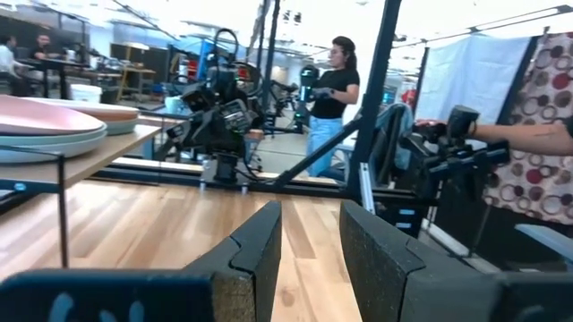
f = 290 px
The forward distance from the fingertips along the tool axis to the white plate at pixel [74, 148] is 254mm.
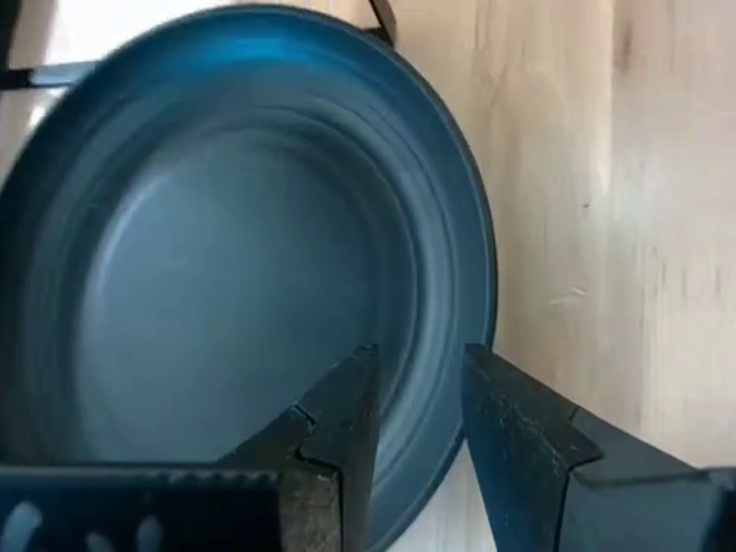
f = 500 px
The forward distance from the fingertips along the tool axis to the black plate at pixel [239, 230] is 81mm.
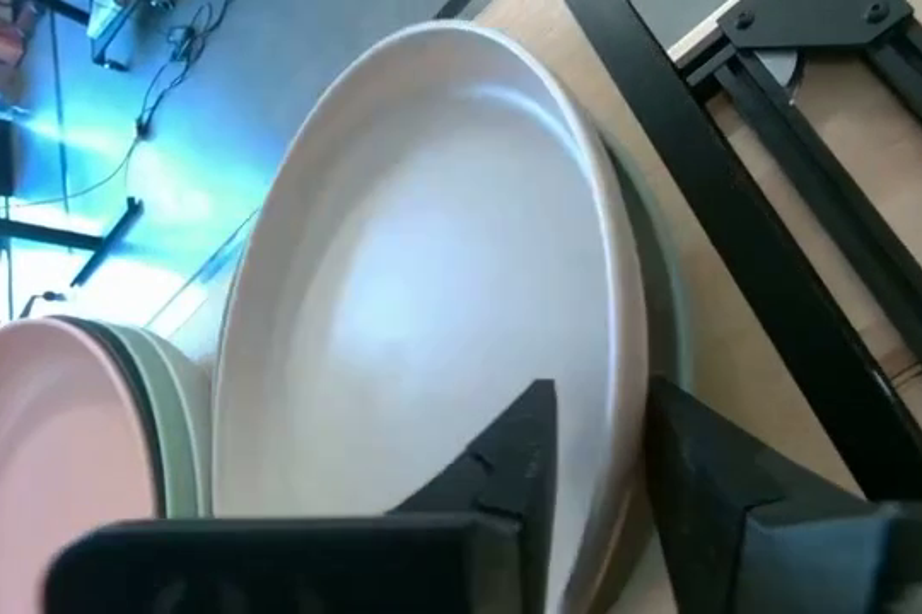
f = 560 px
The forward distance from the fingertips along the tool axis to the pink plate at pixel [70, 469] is 108mm.
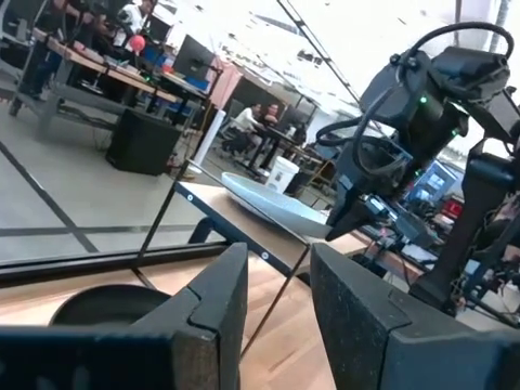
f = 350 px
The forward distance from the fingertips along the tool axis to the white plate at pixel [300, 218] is 317mm.
